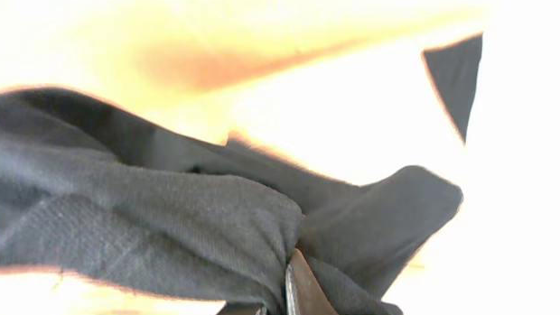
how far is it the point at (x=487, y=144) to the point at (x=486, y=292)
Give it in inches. 8 inches
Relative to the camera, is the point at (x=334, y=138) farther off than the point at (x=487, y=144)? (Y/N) Y
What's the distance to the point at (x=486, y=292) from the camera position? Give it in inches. 14 inches
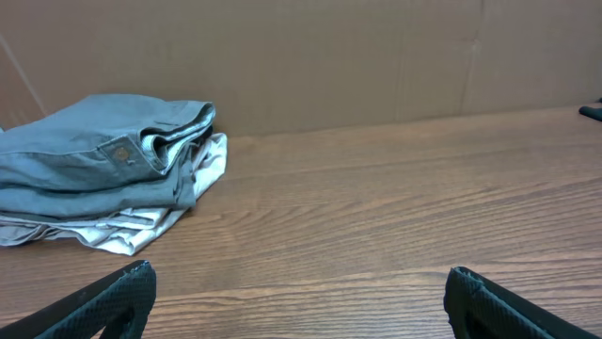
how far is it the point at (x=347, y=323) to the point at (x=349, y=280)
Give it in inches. 2 inches
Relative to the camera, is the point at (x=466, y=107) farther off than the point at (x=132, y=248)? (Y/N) Y
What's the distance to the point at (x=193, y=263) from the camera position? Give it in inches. 13 inches
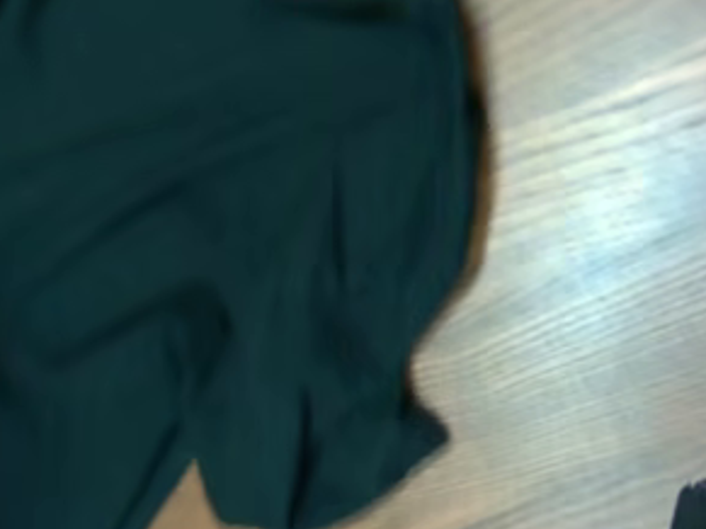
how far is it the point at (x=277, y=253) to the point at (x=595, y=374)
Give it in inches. 7 inches
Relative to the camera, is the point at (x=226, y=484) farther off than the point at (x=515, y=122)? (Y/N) Y
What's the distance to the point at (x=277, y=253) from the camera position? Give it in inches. 17 inches
